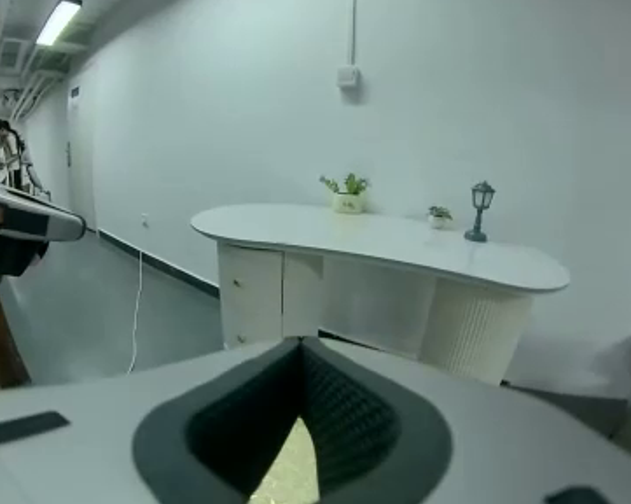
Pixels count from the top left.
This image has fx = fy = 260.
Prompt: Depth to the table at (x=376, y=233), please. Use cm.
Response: 82.2 centimetres

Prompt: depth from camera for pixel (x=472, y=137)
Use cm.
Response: 86.5 centimetres

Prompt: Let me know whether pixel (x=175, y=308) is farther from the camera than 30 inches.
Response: yes

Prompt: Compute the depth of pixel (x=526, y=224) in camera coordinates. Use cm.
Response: 86.7 centimetres

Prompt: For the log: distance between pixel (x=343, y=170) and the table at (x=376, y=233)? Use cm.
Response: 41.9 centimetres

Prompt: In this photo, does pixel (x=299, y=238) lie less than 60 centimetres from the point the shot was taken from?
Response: no

